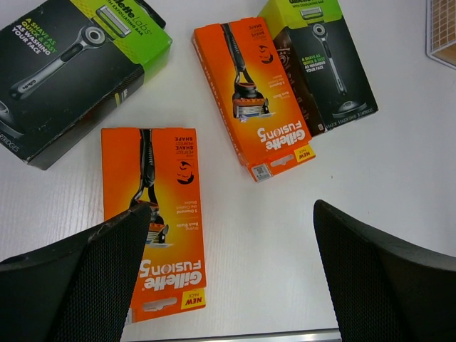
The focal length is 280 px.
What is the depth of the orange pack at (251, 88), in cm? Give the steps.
True size ~ 19.7 cm
Edge pixels: (225, 23), (284, 170)
Size in pixels = sqrt((284 - 225)**2 + (170 - 23)**2) = 158 px
Distance = focal length * true size / size in pixels = 280 * 19.7 / 158 = 34.9 cm
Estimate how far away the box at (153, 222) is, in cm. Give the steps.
True size ~ 19.7 cm
Edge pixels: (147, 129), (160, 316)
Size in pixels = sqrt((160 - 147)**2 + (316 - 129)**2) = 187 px
Distance = focal length * true size / size in pixels = 280 * 19.7 / 187 = 29.5 cm
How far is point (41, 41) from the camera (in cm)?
24.7
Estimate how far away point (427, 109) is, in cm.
48.3
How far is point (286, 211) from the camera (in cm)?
37.0
